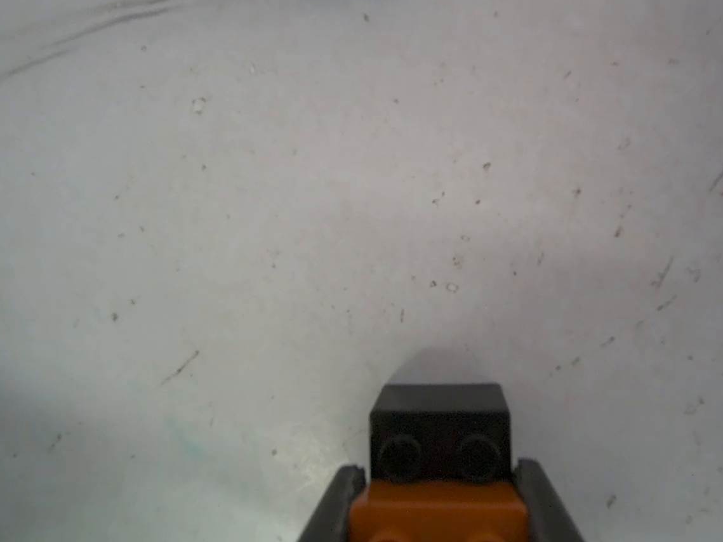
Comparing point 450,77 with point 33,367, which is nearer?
point 450,77

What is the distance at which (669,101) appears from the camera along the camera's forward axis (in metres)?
0.093

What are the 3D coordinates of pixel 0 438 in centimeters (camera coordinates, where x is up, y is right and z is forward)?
(-3.9, -9.0, 13.0)

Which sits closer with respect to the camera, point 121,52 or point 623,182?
point 623,182

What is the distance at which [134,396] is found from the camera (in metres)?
0.123

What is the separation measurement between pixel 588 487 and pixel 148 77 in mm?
148

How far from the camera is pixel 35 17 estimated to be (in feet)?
0.398

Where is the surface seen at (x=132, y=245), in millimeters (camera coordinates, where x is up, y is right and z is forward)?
(6, -57, 120)

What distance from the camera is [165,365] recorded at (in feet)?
0.397

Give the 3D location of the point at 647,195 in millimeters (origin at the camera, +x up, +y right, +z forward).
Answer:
(17, 71, 95)

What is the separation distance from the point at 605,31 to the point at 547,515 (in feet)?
0.334

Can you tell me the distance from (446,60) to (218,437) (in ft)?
0.348

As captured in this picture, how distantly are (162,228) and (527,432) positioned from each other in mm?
104

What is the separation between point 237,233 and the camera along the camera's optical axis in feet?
0.377

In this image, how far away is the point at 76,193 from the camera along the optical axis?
0.122 metres

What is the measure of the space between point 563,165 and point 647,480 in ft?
0.253

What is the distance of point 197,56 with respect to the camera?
0.114 metres

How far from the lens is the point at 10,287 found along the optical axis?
0.127 m

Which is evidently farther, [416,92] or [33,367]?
[33,367]

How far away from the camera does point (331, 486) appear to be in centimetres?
9.0

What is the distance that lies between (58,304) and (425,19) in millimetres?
115
